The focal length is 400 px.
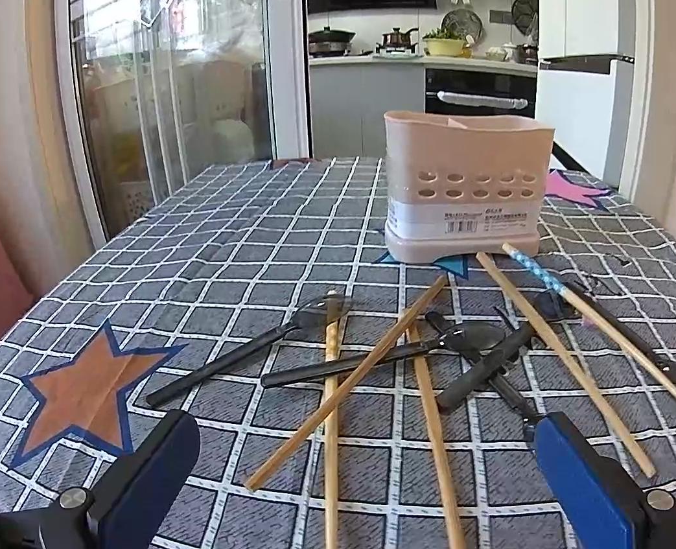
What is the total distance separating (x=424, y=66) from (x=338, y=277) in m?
1.88

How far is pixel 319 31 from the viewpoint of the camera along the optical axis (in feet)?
6.72

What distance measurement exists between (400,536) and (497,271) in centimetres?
22.6

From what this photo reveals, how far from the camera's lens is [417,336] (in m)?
0.27

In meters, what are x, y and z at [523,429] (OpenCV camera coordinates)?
(0.102, 0.085, 0.193)

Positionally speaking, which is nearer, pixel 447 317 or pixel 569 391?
pixel 569 391

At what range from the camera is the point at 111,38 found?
2.409 ft

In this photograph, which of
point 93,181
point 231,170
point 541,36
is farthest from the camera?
point 541,36

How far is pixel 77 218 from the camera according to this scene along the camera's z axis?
100.6 cm

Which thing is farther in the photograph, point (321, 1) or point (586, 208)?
point (321, 1)

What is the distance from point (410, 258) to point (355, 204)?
174 millimetres

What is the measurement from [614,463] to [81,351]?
34.7 cm

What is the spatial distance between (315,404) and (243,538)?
0.09 metres

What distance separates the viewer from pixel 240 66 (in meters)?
0.73

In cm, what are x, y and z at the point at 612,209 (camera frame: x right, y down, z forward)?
(38.9, -10.0, 46.9)

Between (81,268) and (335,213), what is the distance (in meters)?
0.33

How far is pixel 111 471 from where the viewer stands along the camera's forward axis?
0.229ft

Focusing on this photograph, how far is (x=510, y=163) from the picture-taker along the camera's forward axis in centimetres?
31.9

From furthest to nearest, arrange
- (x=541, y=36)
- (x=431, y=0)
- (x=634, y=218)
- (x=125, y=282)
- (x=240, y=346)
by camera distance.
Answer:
(x=431, y=0)
(x=541, y=36)
(x=634, y=218)
(x=125, y=282)
(x=240, y=346)

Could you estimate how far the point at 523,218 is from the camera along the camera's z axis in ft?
1.15

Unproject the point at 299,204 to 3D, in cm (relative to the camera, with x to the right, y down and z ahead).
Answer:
(-5.2, -9.3, 52.4)

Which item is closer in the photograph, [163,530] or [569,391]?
[163,530]

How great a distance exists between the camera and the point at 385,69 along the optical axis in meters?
1.89
